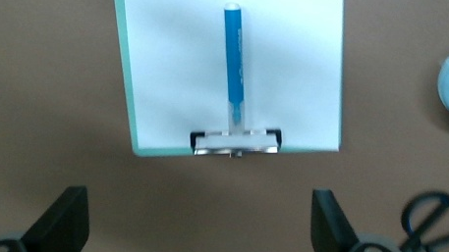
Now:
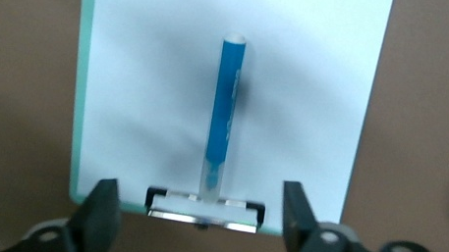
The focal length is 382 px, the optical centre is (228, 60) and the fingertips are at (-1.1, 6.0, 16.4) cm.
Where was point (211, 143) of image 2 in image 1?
[230, 88]
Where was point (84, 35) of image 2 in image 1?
[121, 27]
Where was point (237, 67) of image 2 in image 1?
[238, 27]
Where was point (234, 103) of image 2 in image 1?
[241, 54]
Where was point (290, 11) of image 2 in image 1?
out of view
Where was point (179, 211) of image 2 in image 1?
[216, 146]
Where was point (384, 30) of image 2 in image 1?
out of view
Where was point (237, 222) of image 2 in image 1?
[261, 146]
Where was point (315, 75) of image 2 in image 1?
[298, 23]
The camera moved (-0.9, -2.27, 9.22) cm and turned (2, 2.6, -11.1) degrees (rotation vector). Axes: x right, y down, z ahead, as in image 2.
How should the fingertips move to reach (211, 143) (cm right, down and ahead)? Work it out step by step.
Match in image 1: (230, 88)
Lens distortion: small
Corrected for the turn = (230, 88) rotated by (-2, -2.6, 11.1) degrees = (206, 100)
Parallax in y = 100 - 143 = -43 px
Pixels from centre = 100 - 60 = 40 px
Depth = (focal length * move down - pixels from centre * move ahead) / parallax = (382 * (-2.27) - 40 * 9.22) / (-43) = (-867.14 - 368.8) / (-43) = -1235.94 / (-43) = 28.7 cm
Right of the camera = (x - centre x) * depth / focal length = (211 - 228) * 28.7 / 382 = -1.3 cm
Down from the camera = (y - centre y) * depth / focal length = (143 - 60) * 28.7 / 382 = 6.2 cm
Offset = (right, down, depth) - fingertips = (-1.3, 6.2, 28.7) - (-1.1, 6.0, 16.4) = (-0.2, 0.2, 12.3) cm
Would closing now pinch that exact spot? no
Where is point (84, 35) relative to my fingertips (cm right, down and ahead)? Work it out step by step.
Match in image 1: (121, 27)
Lens distortion: small
Corrected for the turn = (121, 27) rotated by (-2, -2.6, 11.1) degrees = (110, 18)
Parallax in x = 110 - 84 = 26 px
Pixels from centre = 110 - 228 = -118 px
Depth = (focal length * move right - pixels from centre * move ahead) / parallax = (382 * (-0.9) - (-118) * 9.22) / 26 = (-343.8 - (-1087.96)) / 26 = 744.16 / 26 = 28.6 cm
Right of the camera = (x - centre x) * depth / focal length = (84 - 228) * 28.6 / 382 = -10.8 cm
Down from the camera = (y - centre y) * depth / focal length = (35 - 60) * 28.6 / 382 = -1.9 cm
Offset = (right, down, depth) - fingertips = (-10.8, -1.9, 28.6) - (-1.1, 6.0, 16.4) = (-9.7, -7.9, 12.2) cm
Would closing now pinch that exact spot? no
